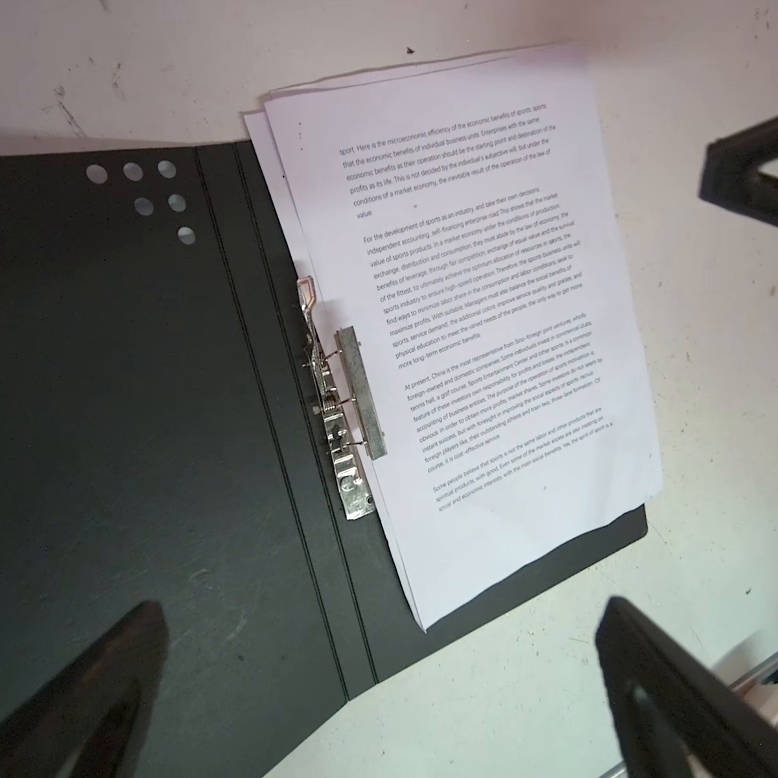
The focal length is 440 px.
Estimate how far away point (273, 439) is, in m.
0.242
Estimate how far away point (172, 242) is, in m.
0.217
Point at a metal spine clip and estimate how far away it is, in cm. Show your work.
Location: (351, 482)
Edges: (297, 286), (360, 517)
Size in pixels = √((360 − 297)² + (517 − 286)²) = 239 px
Physical size ≈ 13.1 cm
Depth = focal length × physical size / size in pixels = 440 × 13.1 / 239 = 24.1 cm
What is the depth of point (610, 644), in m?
0.090
